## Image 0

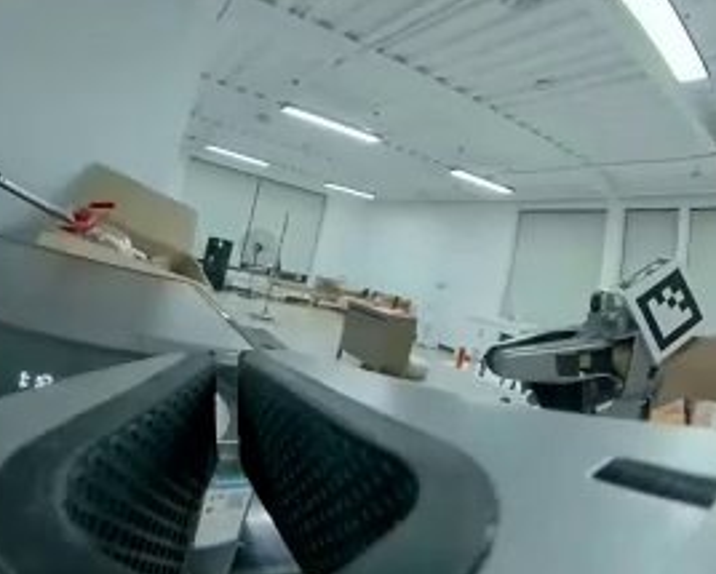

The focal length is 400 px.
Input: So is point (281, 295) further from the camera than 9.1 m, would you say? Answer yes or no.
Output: No
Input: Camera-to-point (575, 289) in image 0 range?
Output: 5.57 m
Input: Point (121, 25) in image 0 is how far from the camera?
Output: 1.31 m
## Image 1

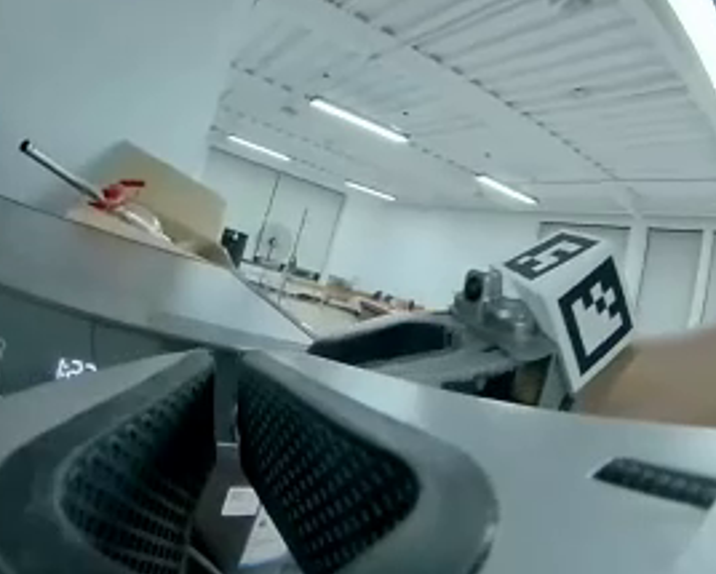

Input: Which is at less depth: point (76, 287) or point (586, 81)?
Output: Point (76, 287)
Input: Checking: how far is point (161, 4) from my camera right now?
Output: 1.30 m
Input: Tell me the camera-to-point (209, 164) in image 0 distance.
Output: 5.43 m
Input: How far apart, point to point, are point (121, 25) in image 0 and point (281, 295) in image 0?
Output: 5.14 m
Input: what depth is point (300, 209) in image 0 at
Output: 6.23 m
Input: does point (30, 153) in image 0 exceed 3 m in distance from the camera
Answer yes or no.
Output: No
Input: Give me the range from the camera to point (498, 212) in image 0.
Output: 6.16 m
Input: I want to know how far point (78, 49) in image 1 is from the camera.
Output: 1.16 m
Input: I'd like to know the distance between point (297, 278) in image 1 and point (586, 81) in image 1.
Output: 4.63 m
